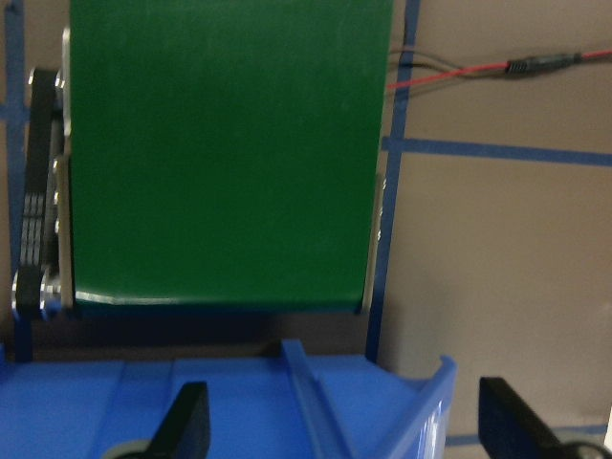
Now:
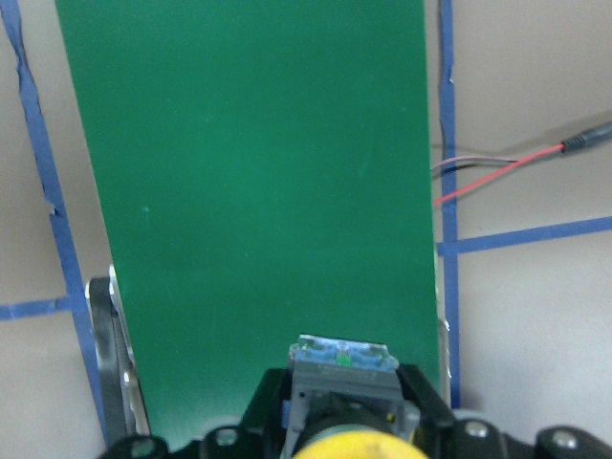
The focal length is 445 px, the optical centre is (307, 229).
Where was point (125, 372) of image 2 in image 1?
[56, 159]
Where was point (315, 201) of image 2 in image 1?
[282, 11]
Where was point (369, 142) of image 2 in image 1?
out of view
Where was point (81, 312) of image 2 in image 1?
[16, 125]
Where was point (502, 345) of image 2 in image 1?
[428, 252]
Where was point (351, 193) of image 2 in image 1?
[318, 13]
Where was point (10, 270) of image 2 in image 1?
out of view
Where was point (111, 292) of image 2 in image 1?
[58, 77]
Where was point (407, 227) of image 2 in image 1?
[364, 61]
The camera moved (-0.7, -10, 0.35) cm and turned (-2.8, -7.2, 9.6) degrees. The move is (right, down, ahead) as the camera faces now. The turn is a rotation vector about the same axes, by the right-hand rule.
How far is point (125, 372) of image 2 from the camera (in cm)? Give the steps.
Match in image 1: (56, 159)
Lens distortion: small
Without the rotation = (56, 159) rotated by (2.8, 7.2, -9.6) degrees = (114, 178)
Disparity in y = 178 - 372 = -194 px
Pixels from centre = 178 - 229 = -51 px
Depth = (focal length · move down - pixels from centre · move ahead) / disparity = (445 · (-10) - (-51) · 0.35) / (-194) = (-4450 - (-17.85)) / (-194) = -4432.15 / (-194) = 22.8 cm
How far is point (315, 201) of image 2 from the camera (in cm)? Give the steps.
Match in image 1: (282, 11)
Lens distortion: small
Without the rotation = (282, 11) rotated by (2.8, 7.2, -9.6) degrees = (299, -13)
Disparity in y = -13 - 201 = -214 px
Pixels from centre = -13 - 229 = -242 px
Depth = (focal length · move down - pixels from centre · move ahead) / disparity = (445 · (-10) - (-242) · 0.35) / (-214) = (-4450 - (-84.7)) / (-214) = -4365.3 / (-214) = 20.4 cm
